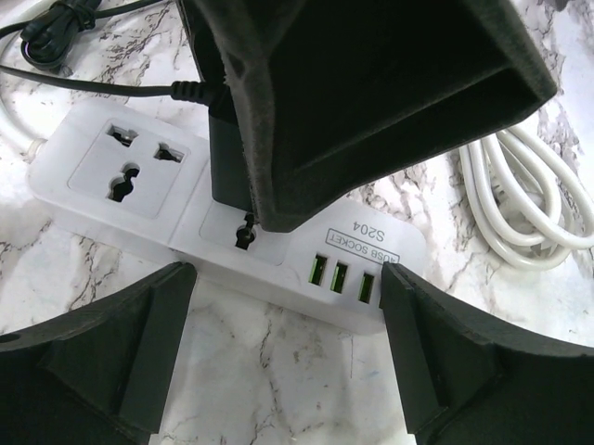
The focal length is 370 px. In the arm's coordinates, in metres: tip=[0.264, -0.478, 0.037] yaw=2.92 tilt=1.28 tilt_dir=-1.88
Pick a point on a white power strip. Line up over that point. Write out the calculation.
White power strip: pixel (121, 176)
Going straight down, the gripper lands at: (283, 273)
Gap right in the image ≈ -0.065 m
Gap up in the image ≈ 0.030 m
Image right, in the arm's axes = (cos(yaw), sin(yaw)) = (cos(2.92), sin(2.92)) = (-0.976, 0.220)
Image up, in the arm's axes = (-sin(yaw), cos(yaw)) = (-0.220, -0.976)
Move = gap right × image right + gap up × image up = -0.065 × (-0.976, 0.220) + 0.030 × (-0.220, -0.976) = (0.057, -0.044) m
New position = tip + move = (0.264, -0.478) + (0.057, -0.044) = (0.321, -0.522) m
Distance to move = √(0.057² + (-0.044)²) = 0.072 m
Already lined up (within 0.02 m)? 0.072 ≥ 0.02, so no
